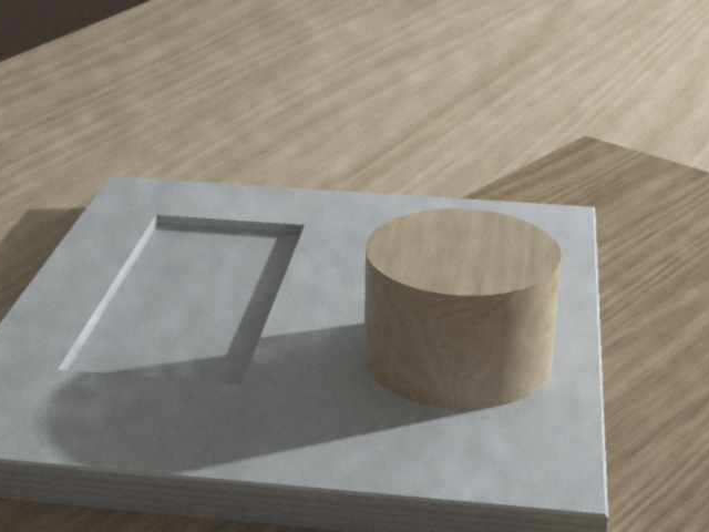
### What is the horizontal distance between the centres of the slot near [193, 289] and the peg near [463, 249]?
0.071 m

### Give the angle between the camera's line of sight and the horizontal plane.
27 degrees

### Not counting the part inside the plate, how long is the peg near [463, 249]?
0.028 m

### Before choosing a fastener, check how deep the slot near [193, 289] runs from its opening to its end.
0.003 m

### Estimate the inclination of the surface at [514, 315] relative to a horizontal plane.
90 degrees

